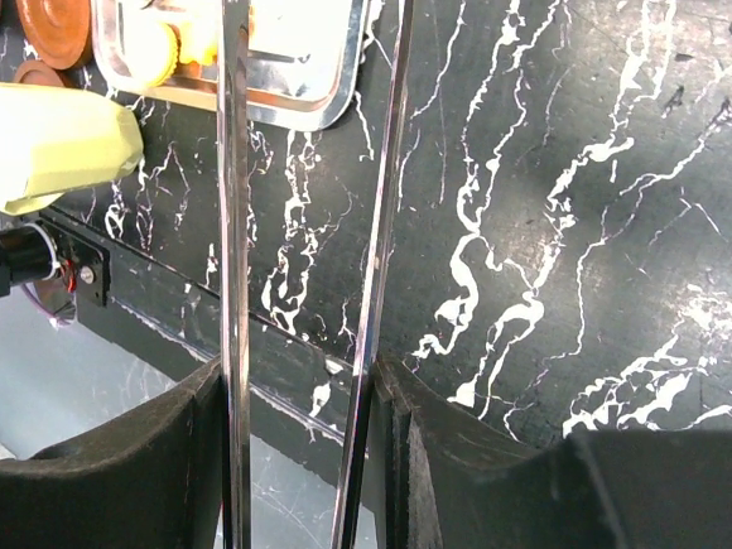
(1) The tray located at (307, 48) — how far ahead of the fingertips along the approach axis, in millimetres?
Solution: 261 millimetres
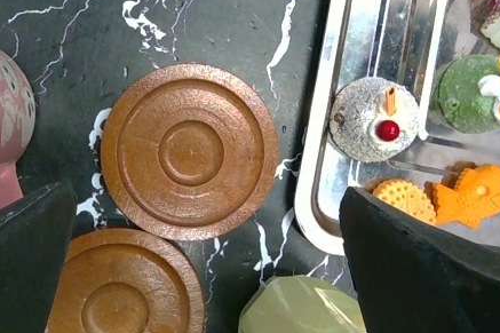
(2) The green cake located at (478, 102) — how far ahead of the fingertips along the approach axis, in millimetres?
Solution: 123 millimetres
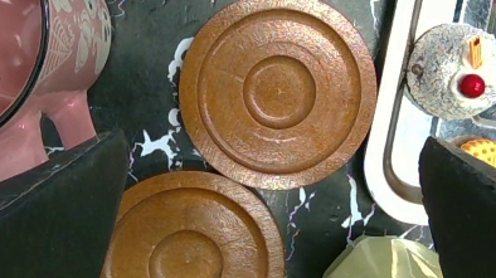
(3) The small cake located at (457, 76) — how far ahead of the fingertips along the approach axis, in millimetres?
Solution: 90 millimetres
